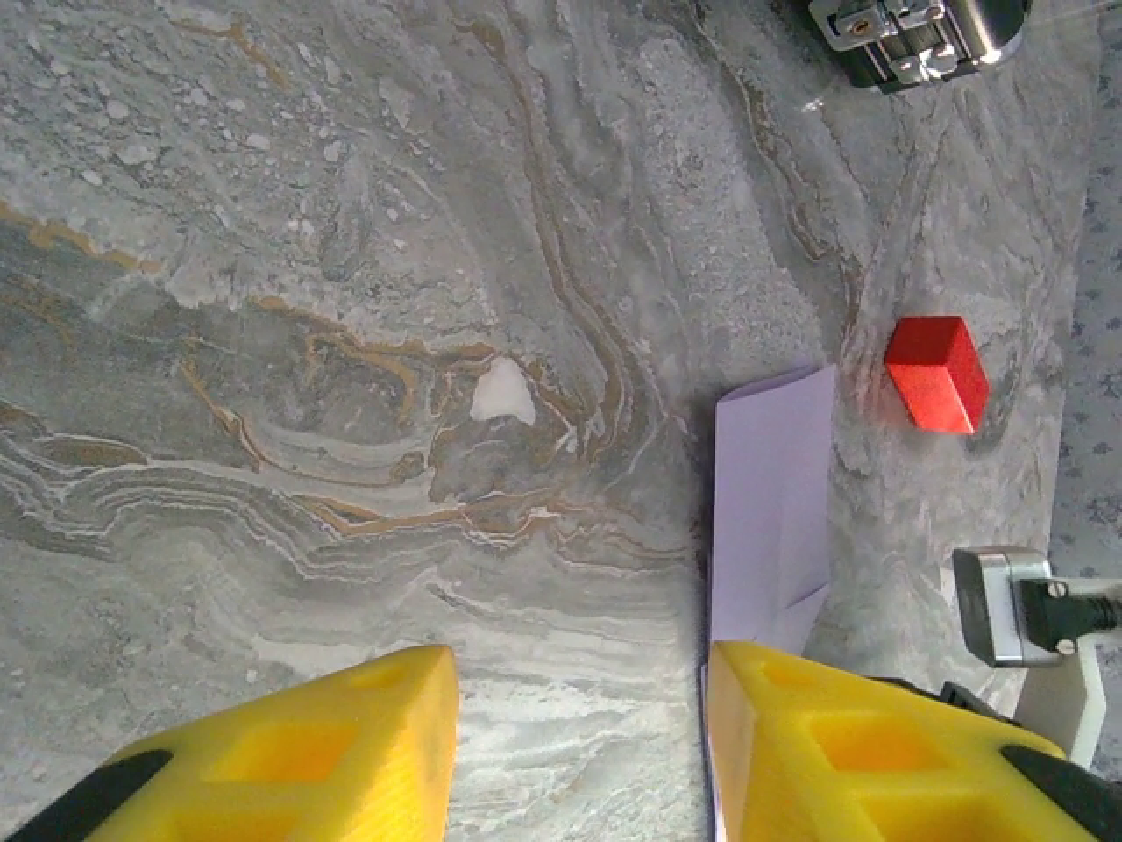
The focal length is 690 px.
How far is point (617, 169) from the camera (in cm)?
20.9
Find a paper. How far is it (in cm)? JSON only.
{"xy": [768, 560], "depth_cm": 27.4}
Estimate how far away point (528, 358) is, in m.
0.192
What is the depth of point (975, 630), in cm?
25.6
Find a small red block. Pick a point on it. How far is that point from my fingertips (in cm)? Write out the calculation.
Where the fingertips would meet: at (579, 681), depth ≈ 9.3 cm
Small red block: at (933, 360), depth ≈ 32.3 cm
Ahead = object depth − fingertip depth = 32.3 − 9.3 = 23.0 cm
Right of the fingertips ≈ 17.0 cm
Down from the fingertips ≈ -6.4 cm
Total distance = √(ahead² + right² + down²) = √(23.0² + 17.0² + (-6.4)²) = 29.3 cm
